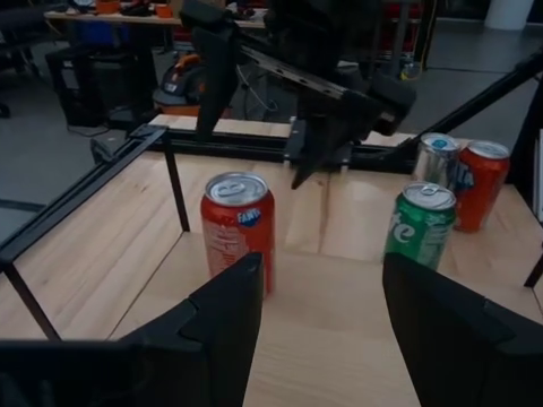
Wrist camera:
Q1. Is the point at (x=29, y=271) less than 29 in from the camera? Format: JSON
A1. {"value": true}

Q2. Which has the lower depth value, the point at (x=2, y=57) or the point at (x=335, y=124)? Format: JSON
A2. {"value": "point at (x=335, y=124)"}

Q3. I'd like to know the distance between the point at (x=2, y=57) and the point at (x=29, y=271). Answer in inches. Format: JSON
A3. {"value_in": 164.9}

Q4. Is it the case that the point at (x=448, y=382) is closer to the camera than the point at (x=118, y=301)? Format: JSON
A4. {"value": true}

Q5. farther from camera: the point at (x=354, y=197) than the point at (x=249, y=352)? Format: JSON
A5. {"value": true}

